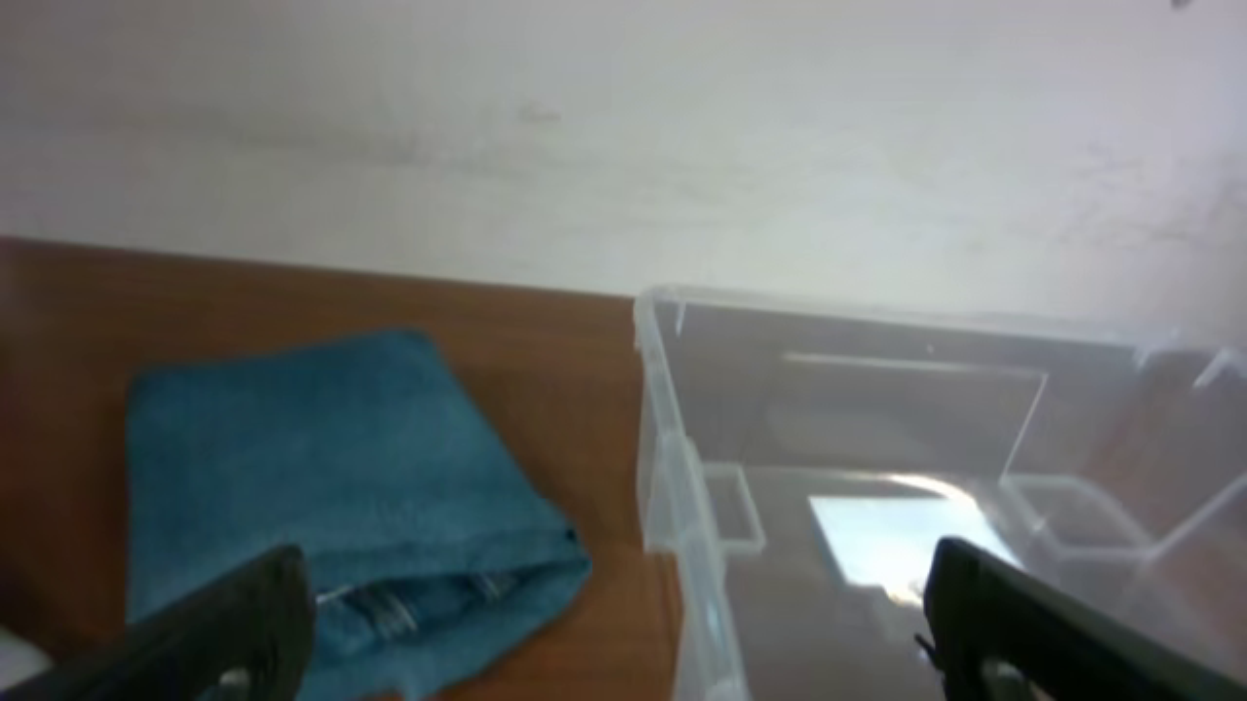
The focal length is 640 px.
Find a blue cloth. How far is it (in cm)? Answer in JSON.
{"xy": [322, 446], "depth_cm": 33.5}
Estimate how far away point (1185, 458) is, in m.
0.424
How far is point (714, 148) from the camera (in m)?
0.590
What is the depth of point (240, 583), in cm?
7.9
